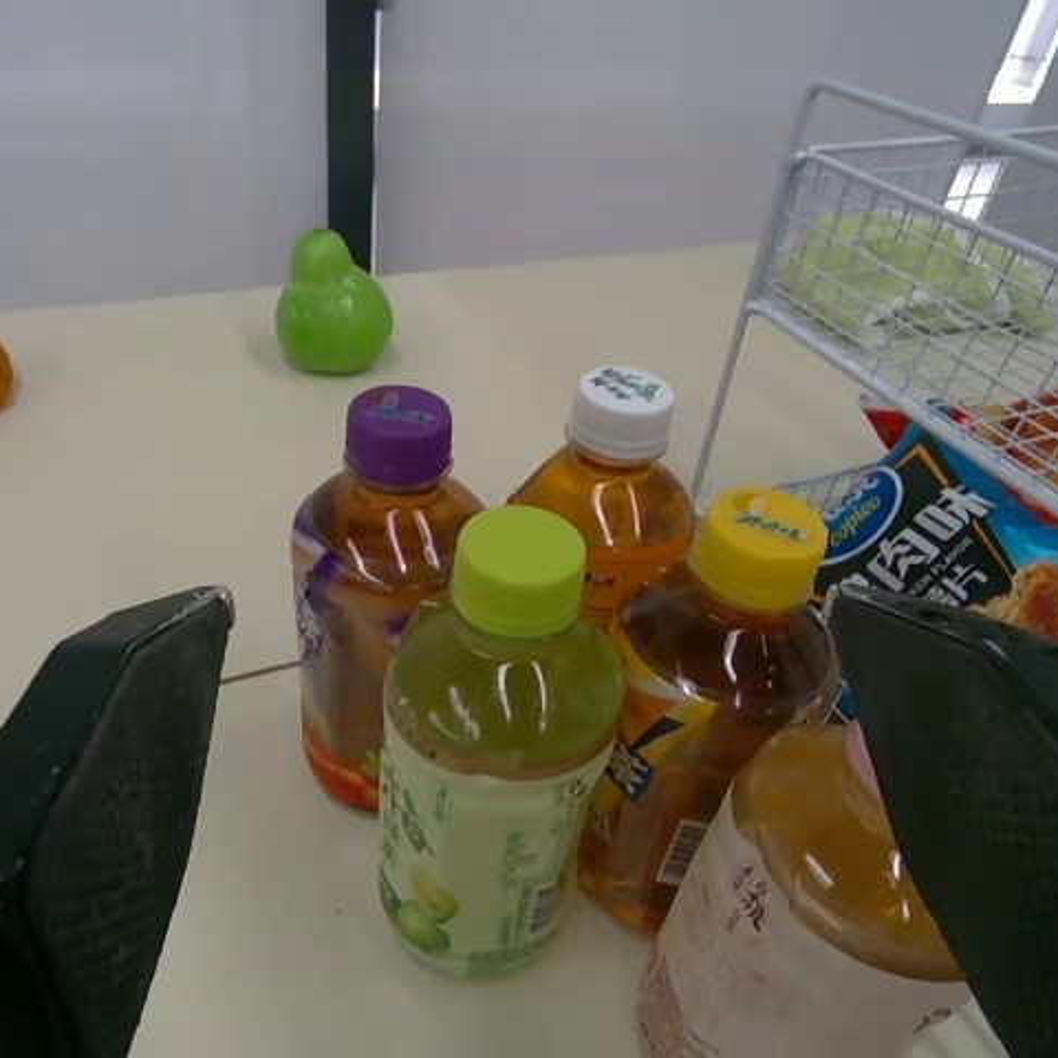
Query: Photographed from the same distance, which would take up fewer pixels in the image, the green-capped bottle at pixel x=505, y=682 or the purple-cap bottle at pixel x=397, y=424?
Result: The purple-cap bottle
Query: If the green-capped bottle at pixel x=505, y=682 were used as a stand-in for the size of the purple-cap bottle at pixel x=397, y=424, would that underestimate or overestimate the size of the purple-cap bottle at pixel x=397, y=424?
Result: Overestimate
